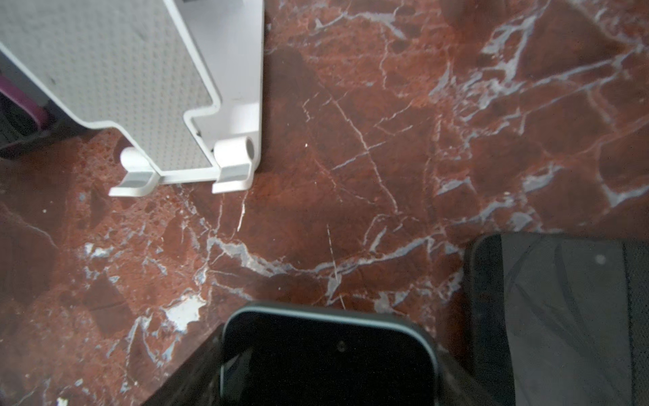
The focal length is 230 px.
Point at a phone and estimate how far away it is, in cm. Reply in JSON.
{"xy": [289, 340], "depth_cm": 7.7}
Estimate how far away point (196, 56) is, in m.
0.072
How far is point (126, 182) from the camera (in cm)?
11.2
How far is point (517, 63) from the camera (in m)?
0.111
